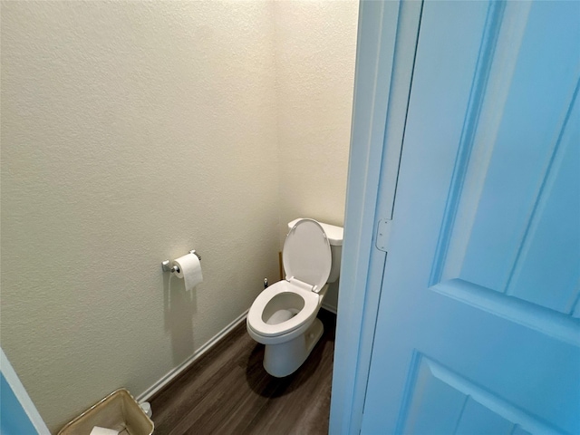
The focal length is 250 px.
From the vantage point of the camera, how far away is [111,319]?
3.61 feet

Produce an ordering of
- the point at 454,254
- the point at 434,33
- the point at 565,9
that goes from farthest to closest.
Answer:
the point at 454,254
the point at 434,33
the point at 565,9

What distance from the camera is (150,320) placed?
125cm

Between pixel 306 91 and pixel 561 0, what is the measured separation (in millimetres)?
1278

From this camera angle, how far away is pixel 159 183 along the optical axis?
1.14 metres

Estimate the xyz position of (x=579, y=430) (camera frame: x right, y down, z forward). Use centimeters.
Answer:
(56, 41, 48)

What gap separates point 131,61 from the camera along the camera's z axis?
0.95 metres

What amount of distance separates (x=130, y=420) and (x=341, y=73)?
6.78 ft

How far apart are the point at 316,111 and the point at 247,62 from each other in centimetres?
48

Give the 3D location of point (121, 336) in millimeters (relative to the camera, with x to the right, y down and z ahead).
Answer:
(-787, 558, 1155)

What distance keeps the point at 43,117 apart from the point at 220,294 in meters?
1.21

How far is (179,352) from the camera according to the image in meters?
1.45

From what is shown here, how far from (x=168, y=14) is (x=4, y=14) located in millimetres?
517

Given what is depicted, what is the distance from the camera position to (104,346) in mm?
1104

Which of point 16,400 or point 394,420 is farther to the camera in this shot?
point 394,420

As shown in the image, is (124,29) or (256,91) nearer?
(124,29)

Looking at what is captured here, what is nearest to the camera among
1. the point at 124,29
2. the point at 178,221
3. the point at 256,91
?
the point at 124,29

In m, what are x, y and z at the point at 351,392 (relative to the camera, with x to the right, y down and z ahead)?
(0.21, 0.61, 0.85)

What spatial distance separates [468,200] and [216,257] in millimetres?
1329

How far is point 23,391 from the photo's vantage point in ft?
1.30

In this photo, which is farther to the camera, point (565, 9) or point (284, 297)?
point (284, 297)

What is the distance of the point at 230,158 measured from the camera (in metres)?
1.44

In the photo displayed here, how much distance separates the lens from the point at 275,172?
1786 millimetres
